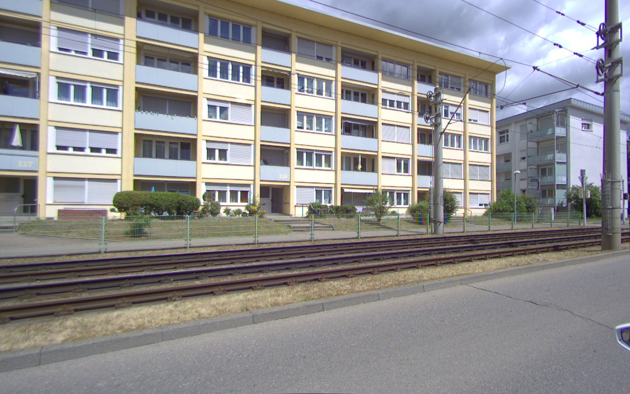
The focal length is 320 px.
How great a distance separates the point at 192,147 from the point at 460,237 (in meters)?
16.9

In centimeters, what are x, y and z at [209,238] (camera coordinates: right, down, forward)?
(-442, 153, 1324)

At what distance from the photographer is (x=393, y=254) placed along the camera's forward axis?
10.2 metres

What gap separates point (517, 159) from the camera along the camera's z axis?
151ft

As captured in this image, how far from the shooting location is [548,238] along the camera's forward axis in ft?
49.7

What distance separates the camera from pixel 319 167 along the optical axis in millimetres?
24152

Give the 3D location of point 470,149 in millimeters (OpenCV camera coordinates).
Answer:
(14722, -4612, 31068)

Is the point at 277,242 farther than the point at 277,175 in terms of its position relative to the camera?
No

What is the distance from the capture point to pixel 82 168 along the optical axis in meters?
17.9

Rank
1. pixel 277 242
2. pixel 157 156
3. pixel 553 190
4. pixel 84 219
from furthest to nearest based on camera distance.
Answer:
pixel 553 190, pixel 157 156, pixel 84 219, pixel 277 242

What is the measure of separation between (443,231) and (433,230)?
540 mm

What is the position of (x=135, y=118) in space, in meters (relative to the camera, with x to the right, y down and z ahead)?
(-10.65, -4.54, 18.86)

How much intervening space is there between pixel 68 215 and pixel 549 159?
47.7m

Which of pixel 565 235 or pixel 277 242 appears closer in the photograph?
pixel 277 242

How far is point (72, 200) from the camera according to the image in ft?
58.0

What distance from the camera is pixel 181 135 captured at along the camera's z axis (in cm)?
2028

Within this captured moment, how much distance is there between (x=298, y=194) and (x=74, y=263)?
1596 cm

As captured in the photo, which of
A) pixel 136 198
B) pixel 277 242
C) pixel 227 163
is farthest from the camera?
pixel 227 163

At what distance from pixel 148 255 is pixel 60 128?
13.4 meters

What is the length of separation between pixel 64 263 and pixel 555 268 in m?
12.1

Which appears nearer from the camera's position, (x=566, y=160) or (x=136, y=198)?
(x=136, y=198)

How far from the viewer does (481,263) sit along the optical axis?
7.68 m

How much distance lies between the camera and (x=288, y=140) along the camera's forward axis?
75.2ft
